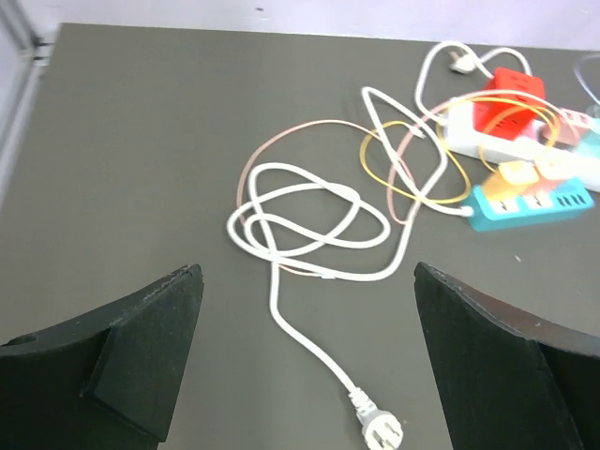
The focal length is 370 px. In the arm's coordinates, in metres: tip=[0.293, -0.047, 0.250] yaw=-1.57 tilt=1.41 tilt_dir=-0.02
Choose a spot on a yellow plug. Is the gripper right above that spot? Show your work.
Yellow plug: at (513, 177)
Going straight down, the gripper lands at: (278, 371)
Gap right in the picture: about 0.247 m
Gap up in the picture: about 0.195 m
Picture right, in the arm's axes = (cos(yaw), sin(yaw)) = (cos(-1.57), sin(-1.57)) = (0.001, -1.000)
Picture up, in the arm's axes = (-sin(yaw), cos(yaw)) = (1.000, 0.001)
Move = gap right * picture right + gap up * picture up = 0.247 * (0.001, -1.000) + 0.195 * (1.000, 0.001) = (0.195, -0.247) m
New position = tip + move = (0.293, -0.047) + (0.195, -0.247) = (0.488, -0.294) m
Distance to move = sqrt(0.195^2 + (-0.247)^2) = 0.315 m
Lined up (within 0.02 m)? 0.315 >= 0.02, so no
